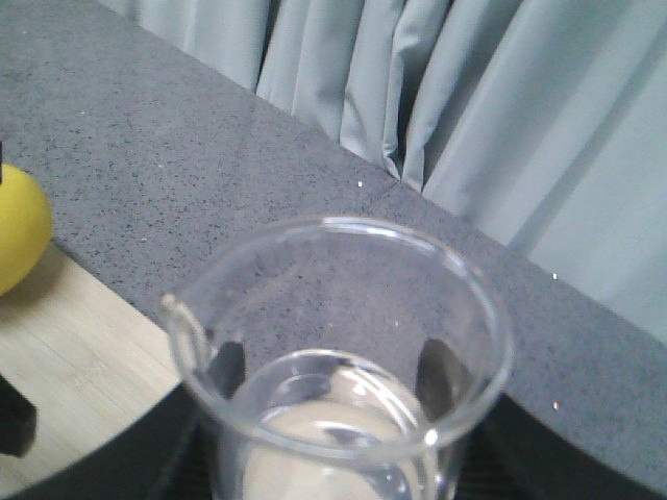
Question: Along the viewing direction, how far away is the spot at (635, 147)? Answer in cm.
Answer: I'd say 44.8 centimeters.

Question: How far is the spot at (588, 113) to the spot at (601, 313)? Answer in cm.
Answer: ~18.7 centimeters

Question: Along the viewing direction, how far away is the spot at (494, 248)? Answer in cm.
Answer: About 51.6 centimeters from the camera.

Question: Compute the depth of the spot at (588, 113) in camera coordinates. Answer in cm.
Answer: Maybe 45.7 centimeters.

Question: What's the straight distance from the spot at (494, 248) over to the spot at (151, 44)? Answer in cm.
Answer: 45.8 centimeters or so.

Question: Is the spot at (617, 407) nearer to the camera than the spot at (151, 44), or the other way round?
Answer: It's the spot at (617, 407).

